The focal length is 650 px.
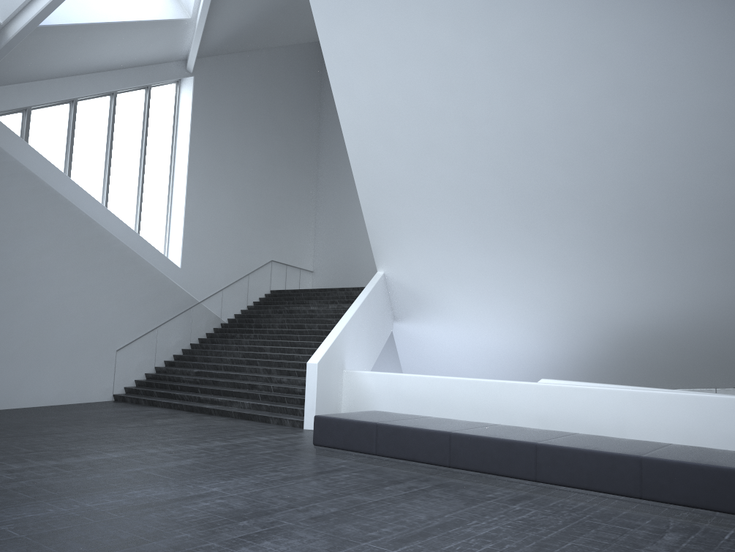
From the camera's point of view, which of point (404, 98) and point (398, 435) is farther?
point (404, 98)

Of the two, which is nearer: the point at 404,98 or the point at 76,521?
the point at 76,521

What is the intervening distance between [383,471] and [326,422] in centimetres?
133

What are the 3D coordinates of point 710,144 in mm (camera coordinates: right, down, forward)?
(5130, -1963, 9728)

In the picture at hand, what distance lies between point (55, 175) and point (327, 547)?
1275cm

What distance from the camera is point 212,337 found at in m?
20.0

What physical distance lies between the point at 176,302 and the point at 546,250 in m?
10.8

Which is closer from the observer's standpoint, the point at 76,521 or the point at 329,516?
the point at 76,521

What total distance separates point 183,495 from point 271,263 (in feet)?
57.6

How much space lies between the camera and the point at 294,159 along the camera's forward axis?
25591mm

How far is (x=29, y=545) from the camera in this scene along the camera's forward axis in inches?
192

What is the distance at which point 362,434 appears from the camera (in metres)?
8.99

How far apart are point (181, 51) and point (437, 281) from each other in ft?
32.0

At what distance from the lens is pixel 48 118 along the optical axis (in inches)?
608

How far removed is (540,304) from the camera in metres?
15.0

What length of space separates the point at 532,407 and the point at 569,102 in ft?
17.2

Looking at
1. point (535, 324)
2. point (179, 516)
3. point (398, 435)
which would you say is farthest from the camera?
point (535, 324)

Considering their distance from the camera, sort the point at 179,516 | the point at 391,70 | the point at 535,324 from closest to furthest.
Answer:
the point at 179,516, the point at 391,70, the point at 535,324

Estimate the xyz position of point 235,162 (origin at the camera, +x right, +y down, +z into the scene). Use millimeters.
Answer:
(-4434, -3784, 21715)

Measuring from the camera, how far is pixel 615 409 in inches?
418

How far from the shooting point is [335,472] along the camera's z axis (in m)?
8.20

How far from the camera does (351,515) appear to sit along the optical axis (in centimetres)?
615

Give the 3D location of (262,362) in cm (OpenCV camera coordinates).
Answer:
(-265, 219, 1639)
